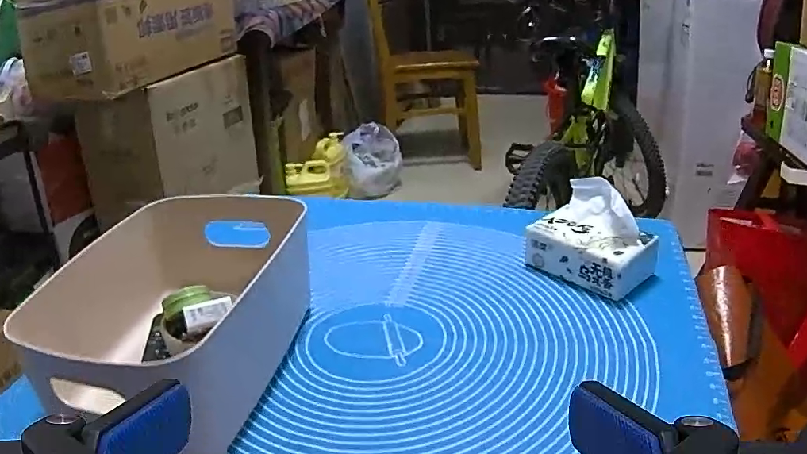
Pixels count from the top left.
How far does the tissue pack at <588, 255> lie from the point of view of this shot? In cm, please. Approx. 61.6 cm
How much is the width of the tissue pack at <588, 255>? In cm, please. Approx. 7.1 cm
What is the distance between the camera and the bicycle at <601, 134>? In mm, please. Approx. 1196 mm
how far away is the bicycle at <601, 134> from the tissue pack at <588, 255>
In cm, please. Approx. 67.5 cm
